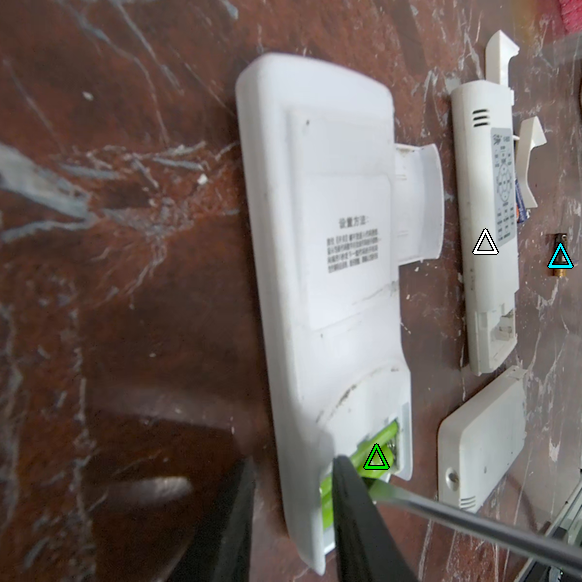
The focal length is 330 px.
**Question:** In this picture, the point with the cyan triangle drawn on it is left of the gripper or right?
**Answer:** right

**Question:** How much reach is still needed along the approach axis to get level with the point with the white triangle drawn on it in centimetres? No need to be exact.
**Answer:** 11

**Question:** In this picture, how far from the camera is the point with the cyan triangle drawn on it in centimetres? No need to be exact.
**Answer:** 34

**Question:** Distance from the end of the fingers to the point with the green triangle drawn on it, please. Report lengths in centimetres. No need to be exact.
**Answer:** 4

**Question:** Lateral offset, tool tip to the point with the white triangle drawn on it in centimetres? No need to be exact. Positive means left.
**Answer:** -11

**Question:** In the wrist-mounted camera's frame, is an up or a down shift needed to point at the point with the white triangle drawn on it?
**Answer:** up

